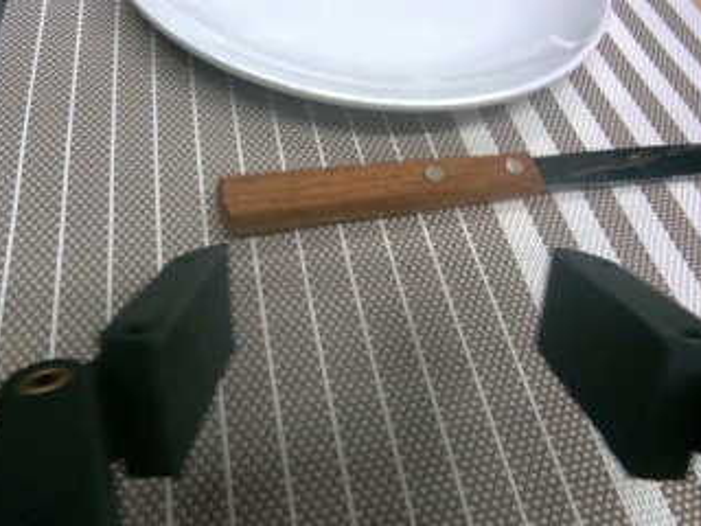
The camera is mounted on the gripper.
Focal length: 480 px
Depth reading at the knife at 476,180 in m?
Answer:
0.145
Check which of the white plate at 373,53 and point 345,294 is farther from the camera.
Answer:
white plate at 373,53
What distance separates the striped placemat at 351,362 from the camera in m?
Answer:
0.120
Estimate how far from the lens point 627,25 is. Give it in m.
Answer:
0.216
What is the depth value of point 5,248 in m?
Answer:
0.123
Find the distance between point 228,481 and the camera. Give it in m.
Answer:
0.103
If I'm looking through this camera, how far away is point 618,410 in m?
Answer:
0.077
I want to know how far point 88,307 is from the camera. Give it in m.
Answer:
0.118
